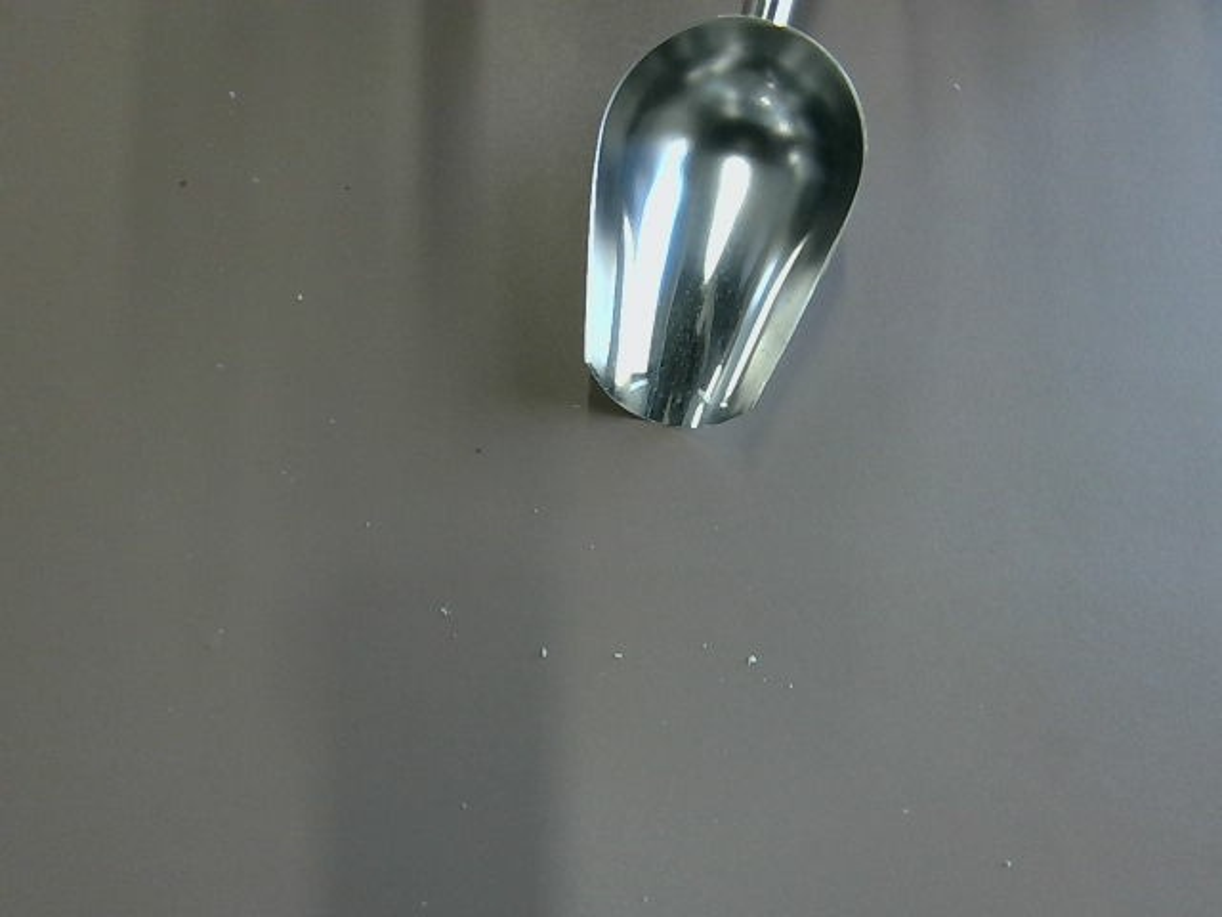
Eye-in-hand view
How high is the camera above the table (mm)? 353
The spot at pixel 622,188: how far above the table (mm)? 30
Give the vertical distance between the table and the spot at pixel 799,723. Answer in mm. 0
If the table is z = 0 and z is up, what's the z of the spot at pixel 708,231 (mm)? 21
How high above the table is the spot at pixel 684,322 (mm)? 17
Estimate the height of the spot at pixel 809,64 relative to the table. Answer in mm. 42
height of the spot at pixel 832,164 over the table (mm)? 33
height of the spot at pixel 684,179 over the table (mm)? 21
